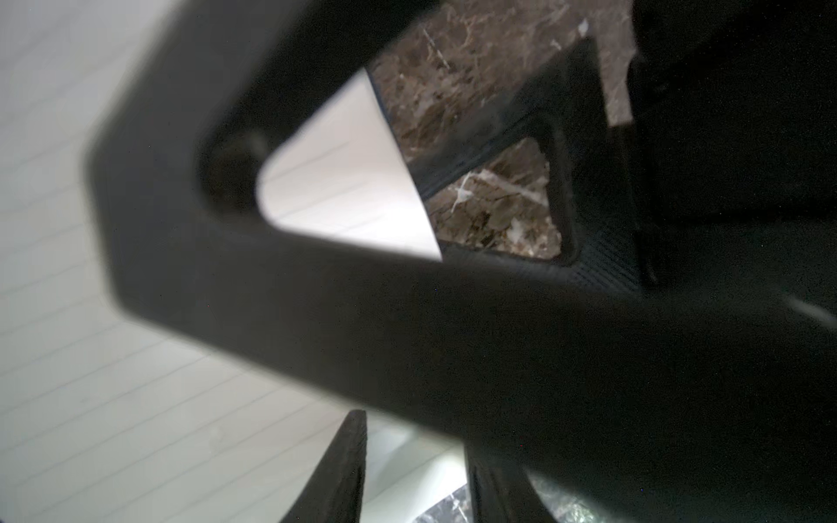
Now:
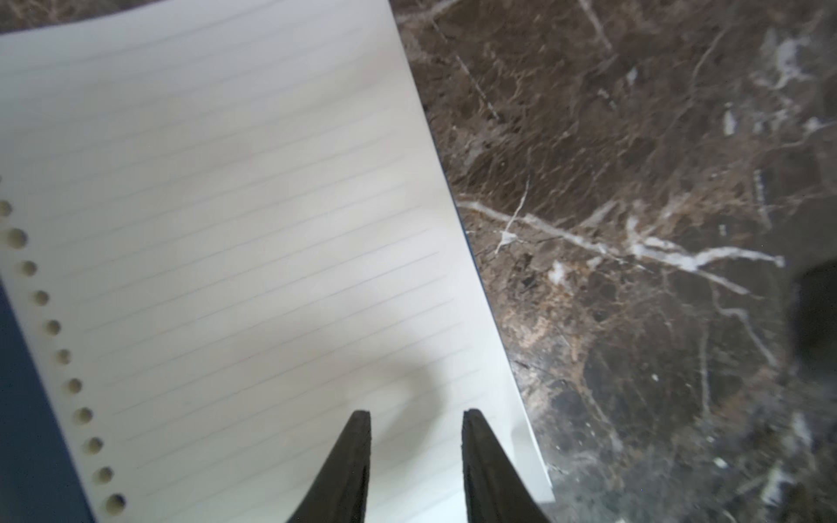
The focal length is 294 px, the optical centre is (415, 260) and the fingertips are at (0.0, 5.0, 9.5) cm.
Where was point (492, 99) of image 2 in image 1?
[442, 47]
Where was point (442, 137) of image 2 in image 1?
[389, 86]
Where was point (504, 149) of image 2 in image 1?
[456, 100]
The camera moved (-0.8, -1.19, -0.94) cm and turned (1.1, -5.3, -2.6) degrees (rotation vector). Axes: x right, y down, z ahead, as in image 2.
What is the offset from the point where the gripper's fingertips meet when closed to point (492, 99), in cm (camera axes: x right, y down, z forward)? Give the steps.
Match in image 1: (442, 47)
Lens distortion: small
Corrected for the turn = (442, 47) rotated by (-1.1, 5.3, 2.6) degrees = (479, 55)
Shift in y = 55 - 99 = -44 px
Pixels from centre = 55 - 260 = -205 px
Depth = (focal length · move down - pixels from centre · move ahead) / shift = (294 · (-1.19) - (-205) · (-0.94)) / (-44) = (-349.86 - 192.7) / (-44) = -542.56 / (-44) = 12.3 cm
Right of the camera ≈ 3.2 cm
Down from the camera ≈ -6.3 cm
From the fingertips = (right, down, depth) - fingertips = (3.2, -6.3, 12.3) - (0.0, 5.0, 9.5) = (3.2, -11.3, 2.8) cm
If I closed now, would that point be between the fingertips? no
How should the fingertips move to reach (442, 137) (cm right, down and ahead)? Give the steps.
Match in image 1: (389, 86)
Lens distortion: small
Corrected for the turn = (389, 86) rotated by (-1.1, 5.3, 2.6) degrees = (424, 94)
Shift in y = 94 - 137 = -43 px
Pixels from centre = 94 - 260 = -166 px
Depth = (focal length · move down - pixels from centre · move ahead) / shift = (294 · (-1.19) - (-166) · (-0.94)) / (-43) = (-349.86 - 156.04) / (-43) = -505.9 / (-43) = 11.8 cm
Right of the camera ≈ 1.1 cm
Down from the camera ≈ -4.6 cm
From the fingertips = (right, down, depth) - fingertips = (1.1, -4.6, 11.8) - (0.0, 5.0, 9.5) = (1.1, -9.6, 2.3) cm
If I closed now, would that point be between the fingertips? no
